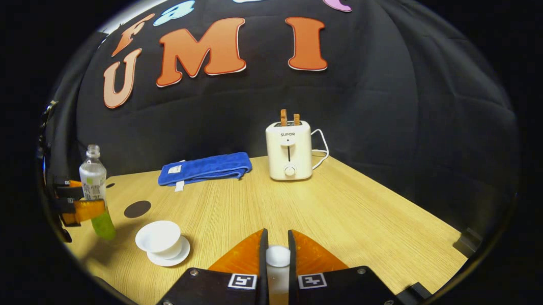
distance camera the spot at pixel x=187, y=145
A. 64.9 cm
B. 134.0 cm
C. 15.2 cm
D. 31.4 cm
A
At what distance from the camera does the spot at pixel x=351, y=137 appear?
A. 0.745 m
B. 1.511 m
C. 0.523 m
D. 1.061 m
A
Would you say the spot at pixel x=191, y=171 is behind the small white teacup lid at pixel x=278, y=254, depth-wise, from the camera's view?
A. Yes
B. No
A
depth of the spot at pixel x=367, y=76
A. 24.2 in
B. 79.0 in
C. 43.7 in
A
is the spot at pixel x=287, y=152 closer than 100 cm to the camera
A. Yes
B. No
A
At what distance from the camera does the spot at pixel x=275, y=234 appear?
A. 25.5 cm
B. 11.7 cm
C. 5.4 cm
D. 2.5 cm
A
